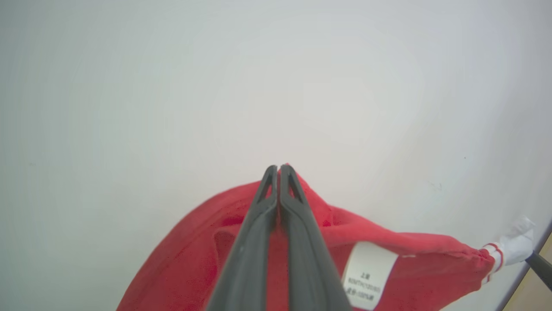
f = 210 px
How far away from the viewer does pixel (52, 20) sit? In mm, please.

Around 265 millimeters

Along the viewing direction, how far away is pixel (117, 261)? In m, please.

Around 0.320 meters

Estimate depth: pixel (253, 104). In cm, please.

Around 31.2 centimeters

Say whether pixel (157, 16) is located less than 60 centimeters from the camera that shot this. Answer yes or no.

Yes

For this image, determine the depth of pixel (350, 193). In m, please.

Around 0.403 meters

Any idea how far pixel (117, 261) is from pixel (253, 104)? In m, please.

Around 0.326 meters

